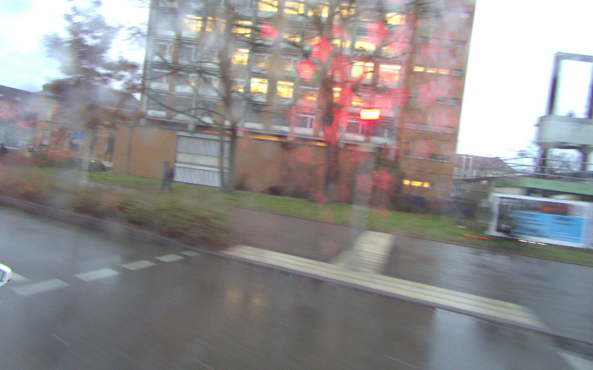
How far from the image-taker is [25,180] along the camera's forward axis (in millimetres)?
10099

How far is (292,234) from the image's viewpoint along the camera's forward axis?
9.09 metres

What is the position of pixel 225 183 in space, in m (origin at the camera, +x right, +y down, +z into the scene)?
(-4.50, -0.56, 18.84)

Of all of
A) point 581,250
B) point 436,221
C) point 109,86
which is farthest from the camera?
point 436,221

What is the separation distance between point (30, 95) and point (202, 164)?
48422 millimetres

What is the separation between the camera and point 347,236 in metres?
9.83

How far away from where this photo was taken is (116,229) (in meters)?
7.37

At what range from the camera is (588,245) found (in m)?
11.8

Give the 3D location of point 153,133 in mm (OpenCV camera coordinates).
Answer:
(-13943, -5532, 29405)

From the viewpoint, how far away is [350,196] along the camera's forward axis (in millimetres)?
25641

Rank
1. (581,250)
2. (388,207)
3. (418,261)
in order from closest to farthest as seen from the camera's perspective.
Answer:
(418,261) → (581,250) → (388,207)

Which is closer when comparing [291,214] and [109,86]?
[109,86]

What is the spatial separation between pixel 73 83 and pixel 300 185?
1766 centimetres

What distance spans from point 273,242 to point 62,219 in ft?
19.0

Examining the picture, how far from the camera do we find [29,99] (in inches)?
2158

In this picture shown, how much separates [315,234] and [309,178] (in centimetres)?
1840

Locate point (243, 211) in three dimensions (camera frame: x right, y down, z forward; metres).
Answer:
(-2.23, 0.74, 12.55)

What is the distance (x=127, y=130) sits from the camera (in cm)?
2965

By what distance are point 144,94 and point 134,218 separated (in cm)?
382

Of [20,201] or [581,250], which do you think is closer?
[20,201]

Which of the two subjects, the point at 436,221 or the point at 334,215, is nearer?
the point at 334,215

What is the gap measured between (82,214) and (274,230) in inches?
212

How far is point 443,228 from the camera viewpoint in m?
14.3
